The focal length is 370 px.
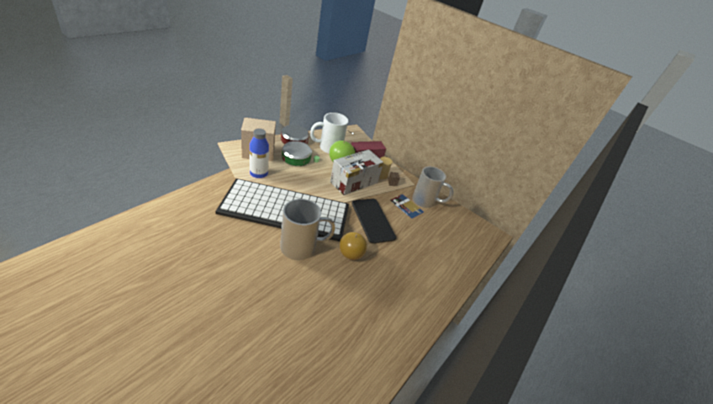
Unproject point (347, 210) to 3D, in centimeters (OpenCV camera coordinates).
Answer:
(-2.3, 2.3, 93.9)

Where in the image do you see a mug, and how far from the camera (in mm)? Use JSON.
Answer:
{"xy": [330, 130], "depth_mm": 1082}

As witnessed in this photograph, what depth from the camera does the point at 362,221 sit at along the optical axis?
92.6 cm

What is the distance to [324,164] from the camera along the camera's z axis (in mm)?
1085

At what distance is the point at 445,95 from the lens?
127.9 cm

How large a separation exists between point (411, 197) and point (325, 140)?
308mm

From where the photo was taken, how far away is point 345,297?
29.94 inches

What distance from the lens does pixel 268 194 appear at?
0.922 m

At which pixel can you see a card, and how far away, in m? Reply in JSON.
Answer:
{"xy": [407, 206], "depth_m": 1.015}

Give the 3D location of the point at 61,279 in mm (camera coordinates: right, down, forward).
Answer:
(-539, 142, 674)

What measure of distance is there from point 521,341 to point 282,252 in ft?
2.041

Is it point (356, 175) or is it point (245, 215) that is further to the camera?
point (356, 175)

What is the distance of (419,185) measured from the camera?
39.57 inches

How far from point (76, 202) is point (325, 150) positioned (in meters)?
1.483

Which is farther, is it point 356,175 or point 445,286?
point 356,175

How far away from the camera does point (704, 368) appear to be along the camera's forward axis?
1801 mm

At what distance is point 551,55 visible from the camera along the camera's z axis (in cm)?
102.7

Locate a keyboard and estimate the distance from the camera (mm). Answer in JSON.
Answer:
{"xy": [271, 203], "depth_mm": 902}

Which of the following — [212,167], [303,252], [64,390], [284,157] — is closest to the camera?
[64,390]

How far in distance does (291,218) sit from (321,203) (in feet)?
0.449
